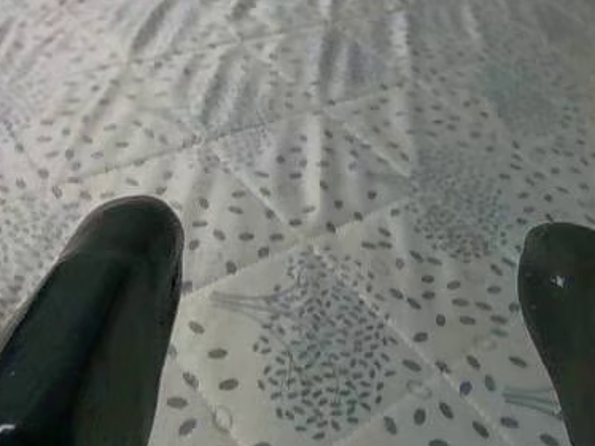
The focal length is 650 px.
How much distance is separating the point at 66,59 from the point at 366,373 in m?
0.293

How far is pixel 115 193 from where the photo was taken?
34.8cm

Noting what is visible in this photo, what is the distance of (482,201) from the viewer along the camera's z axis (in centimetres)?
39.5

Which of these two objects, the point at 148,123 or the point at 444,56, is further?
the point at 444,56

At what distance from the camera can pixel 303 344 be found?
29.6 cm

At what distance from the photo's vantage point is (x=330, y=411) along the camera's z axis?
0.275 metres

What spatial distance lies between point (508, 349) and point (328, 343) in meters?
0.089

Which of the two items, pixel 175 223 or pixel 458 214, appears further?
pixel 458 214

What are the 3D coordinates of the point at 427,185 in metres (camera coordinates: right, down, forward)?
(0.080, -0.023, 0.396)

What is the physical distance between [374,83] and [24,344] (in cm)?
43.3

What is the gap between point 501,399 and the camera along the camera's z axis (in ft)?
0.959

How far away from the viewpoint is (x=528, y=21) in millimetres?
613

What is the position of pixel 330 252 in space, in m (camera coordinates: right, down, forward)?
(0.018, 0.016, 0.342)

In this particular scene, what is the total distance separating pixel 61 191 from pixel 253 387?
15.1 centimetres

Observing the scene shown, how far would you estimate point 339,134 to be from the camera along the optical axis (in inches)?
16.56

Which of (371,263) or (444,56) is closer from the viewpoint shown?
(371,263)

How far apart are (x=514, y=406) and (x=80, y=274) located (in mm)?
260

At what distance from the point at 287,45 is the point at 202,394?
305 mm

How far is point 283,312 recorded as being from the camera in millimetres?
307

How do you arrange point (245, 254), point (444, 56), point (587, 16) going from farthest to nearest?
point (587, 16)
point (444, 56)
point (245, 254)

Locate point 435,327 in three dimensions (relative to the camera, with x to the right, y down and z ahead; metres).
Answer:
(0.068, 0.051, 0.316)

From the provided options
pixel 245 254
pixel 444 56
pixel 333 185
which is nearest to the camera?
pixel 245 254

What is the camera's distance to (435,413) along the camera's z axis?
0.282 m
